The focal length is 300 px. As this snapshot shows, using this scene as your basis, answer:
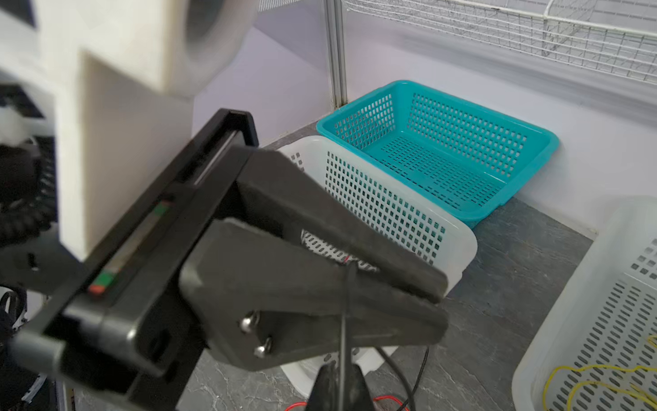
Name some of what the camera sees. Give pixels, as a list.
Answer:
- yellow cable [629, 398]
- thin black cable [344, 327]

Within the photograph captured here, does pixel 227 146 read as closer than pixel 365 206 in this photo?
Yes

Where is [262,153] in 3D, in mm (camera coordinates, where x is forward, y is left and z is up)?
(109, 24, 18)

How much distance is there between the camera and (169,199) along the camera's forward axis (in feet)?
0.32

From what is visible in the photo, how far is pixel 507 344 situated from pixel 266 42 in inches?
27.93

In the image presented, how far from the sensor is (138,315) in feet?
0.23

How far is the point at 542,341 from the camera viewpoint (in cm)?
27.1

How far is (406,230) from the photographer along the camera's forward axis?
441mm

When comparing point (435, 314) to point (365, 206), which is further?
point (365, 206)

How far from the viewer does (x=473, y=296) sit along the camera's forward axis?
0.42 meters

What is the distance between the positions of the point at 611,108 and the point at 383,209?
342 millimetres

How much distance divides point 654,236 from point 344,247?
0.50 m

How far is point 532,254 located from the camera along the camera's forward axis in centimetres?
45.5

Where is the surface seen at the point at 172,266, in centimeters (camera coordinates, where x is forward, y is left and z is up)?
(8.1, 4.1, -1.5)

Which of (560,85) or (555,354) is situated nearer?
(555,354)

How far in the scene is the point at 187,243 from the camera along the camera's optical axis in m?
0.09

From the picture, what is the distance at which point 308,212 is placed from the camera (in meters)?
0.10

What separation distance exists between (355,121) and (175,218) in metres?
0.58
